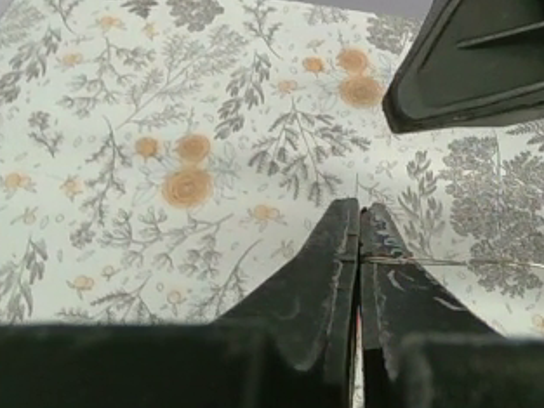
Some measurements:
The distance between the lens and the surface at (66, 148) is 0.595 metres.
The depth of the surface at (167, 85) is 0.631 metres.
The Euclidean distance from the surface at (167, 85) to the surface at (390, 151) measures 0.213 metres.
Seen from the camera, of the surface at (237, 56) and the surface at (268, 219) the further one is the surface at (237, 56).
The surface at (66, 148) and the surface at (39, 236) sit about 0.085 metres from each other.
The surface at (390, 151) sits 0.582 metres from the camera.
